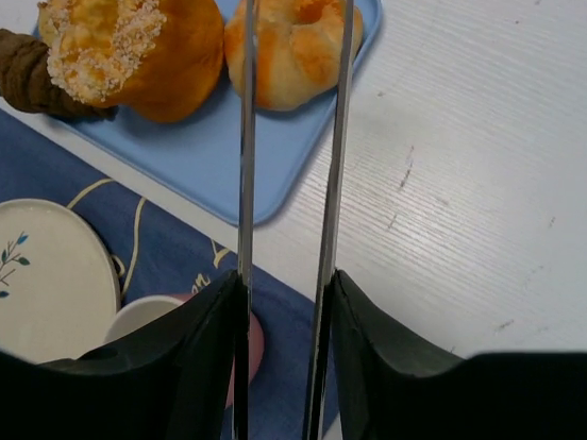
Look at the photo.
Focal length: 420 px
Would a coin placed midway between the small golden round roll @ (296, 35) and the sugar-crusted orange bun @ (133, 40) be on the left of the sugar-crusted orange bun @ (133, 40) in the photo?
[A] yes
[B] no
B
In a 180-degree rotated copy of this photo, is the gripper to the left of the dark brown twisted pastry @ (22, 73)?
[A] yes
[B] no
A
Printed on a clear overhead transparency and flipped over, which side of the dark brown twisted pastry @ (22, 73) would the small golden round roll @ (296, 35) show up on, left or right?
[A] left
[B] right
A
